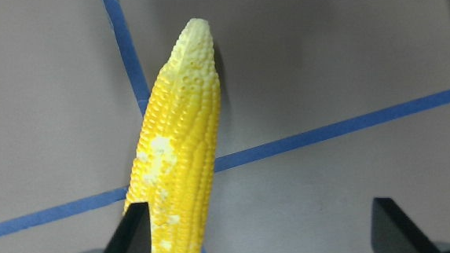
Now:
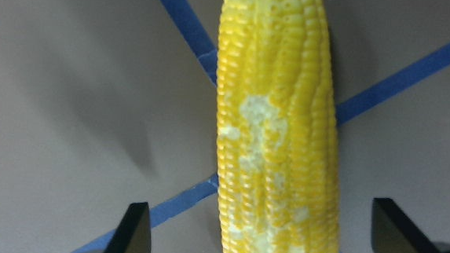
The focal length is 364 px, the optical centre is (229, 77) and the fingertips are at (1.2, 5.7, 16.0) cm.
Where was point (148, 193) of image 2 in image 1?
[78, 188]
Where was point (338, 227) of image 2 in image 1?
[200, 236]
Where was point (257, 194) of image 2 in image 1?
[148, 201]
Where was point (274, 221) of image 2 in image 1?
[155, 221]
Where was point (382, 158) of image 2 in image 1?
[249, 200]
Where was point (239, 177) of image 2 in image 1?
[140, 187]
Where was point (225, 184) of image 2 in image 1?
[131, 190]
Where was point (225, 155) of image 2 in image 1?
[135, 171]
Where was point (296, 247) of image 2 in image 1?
[166, 241]
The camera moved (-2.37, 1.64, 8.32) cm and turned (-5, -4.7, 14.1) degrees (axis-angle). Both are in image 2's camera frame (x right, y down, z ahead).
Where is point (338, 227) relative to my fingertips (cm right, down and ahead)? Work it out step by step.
Match in image 1: (200, 236)
Lens distortion: small
With the camera's turn undone = (200, 236) rotated by (5, 4.7, -14.1) degrees = (265, 198)
Disparity in x = 265 - 338 = -73 px
Pixels from centre = 265 - 229 = 36 px
Depth = (focal length × move right - pixels from centre × move ahead) / disparity = (364 × (-2.37) - 36 × 8.32) / (-73) = (-862.68 - 299.52) / (-73) = -1162.2 / (-73) = 15.9 cm
Right of the camera = (x - centre x) × depth / focal length = (338 - 229) × 15.9 / 364 = 4.8 cm
Down from the camera = (y - centre y) × depth / focal length = (227 - 77) × 15.9 / 364 = 6.6 cm
From the fingertips = (right, down, depth) - fingertips = (4.8, 6.6, 15.9) - (1.2, 5.7, 16.0) = (3.6, 0.9, -0.1) cm
Would closing now pinch that exact spot? maybe
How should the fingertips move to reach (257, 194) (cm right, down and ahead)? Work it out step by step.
Match in image 1: (148, 201)
Lens distortion: small
With the camera's turn undone = (148, 201) rotated by (5, 4.7, -14.1) degrees = (208, 177)
Disparity in x = 208 - 257 = -49 px
Pixels from centre = 208 - 229 = -21 px
Depth = (focal length × move right - pixels from centre × move ahead) / disparity = (364 × (-2.37) - (-21) × 8.32) / (-49) = (-862.68 - (-174.72)) / (-49) = -687.96 / (-49) = 14.0 cm
Right of the camera = (x - centre x) × depth / focal length = (257 - 229) × 14.0 / 364 = 1.1 cm
Down from the camera = (y - centre y) × depth / focal length = (194 - 77) × 14.0 / 364 = 4.5 cm
From the fingertips = (right, down, depth) - fingertips = (1.1, 4.5, 14.0) - (1.2, 5.7, 16.0) = (-0.1, -1.2, -2.0) cm
Would closing now pinch that exact spot? maybe
